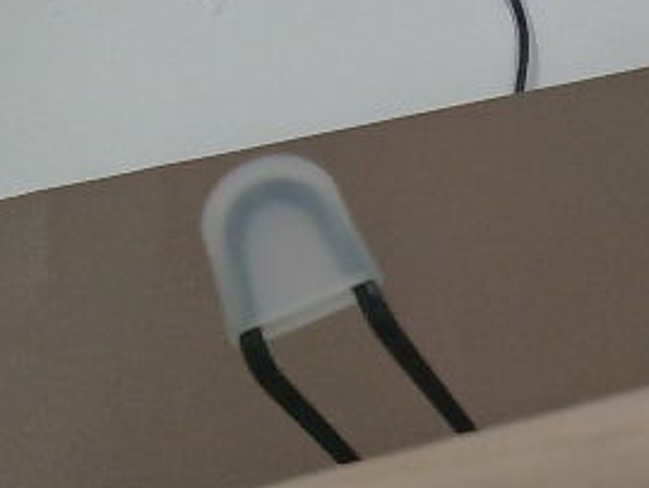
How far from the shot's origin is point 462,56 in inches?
19.59

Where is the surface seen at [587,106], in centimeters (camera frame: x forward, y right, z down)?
(34.1, 8.1, -4.2)

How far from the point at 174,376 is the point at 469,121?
0.390 feet

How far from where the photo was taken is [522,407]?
0.30 metres

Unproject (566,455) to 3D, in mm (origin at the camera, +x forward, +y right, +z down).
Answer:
(104, 23, 20)

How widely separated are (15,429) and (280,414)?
0.08 meters

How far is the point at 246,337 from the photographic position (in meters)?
0.15

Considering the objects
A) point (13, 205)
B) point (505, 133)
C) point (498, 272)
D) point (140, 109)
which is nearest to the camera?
point (498, 272)

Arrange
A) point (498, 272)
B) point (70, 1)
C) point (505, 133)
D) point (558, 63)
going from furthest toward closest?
1. point (70, 1)
2. point (558, 63)
3. point (505, 133)
4. point (498, 272)

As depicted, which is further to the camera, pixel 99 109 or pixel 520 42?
pixel 99 109

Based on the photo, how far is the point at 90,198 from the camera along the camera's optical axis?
1.222ft

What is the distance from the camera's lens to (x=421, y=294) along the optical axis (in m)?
0.32

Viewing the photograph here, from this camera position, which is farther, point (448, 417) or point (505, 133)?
point (505, 133)

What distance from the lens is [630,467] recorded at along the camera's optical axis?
0.334 ft

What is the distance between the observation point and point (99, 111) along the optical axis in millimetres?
532

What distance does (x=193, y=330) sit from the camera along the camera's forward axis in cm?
33.8

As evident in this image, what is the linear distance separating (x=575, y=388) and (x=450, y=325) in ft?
0.13

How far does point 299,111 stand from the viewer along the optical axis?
504 millimetres

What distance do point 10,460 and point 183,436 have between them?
0.05 metres

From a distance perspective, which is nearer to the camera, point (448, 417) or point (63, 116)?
point (448, 417)

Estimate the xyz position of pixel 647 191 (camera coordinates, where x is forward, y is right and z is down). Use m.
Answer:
(0.321, 0.094, -0.016)

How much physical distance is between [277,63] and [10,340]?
215 millimetres

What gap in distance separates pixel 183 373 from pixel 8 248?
79mm
